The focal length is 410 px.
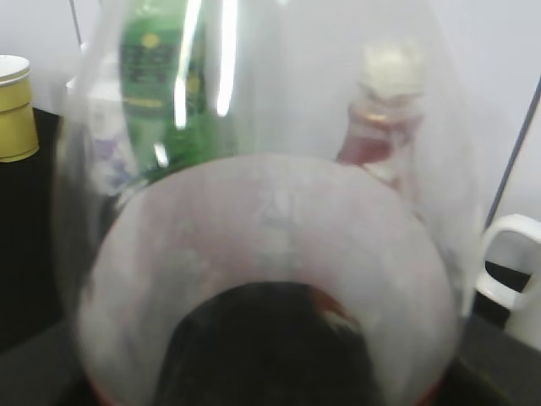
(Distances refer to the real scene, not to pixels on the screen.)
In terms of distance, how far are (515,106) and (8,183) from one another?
43.0 centimetres

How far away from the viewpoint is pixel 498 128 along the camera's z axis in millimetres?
294

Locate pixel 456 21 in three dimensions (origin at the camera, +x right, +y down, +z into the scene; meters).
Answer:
(0.124, -0.111, 0.280)

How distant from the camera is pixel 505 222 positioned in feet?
0.834

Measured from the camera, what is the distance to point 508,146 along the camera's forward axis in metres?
0.296

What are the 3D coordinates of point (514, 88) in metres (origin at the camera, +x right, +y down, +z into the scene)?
(0.160, -0.065, 0.276)

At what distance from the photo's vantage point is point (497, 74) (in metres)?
0.279

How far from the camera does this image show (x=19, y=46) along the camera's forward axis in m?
0.532

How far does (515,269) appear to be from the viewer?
294 mm

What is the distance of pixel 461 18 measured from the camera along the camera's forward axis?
10.94 inches

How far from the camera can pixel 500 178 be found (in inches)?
12.05

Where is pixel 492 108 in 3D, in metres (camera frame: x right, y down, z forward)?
(0.153, -0.055, 0.290)

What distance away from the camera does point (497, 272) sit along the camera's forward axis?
29.4cm
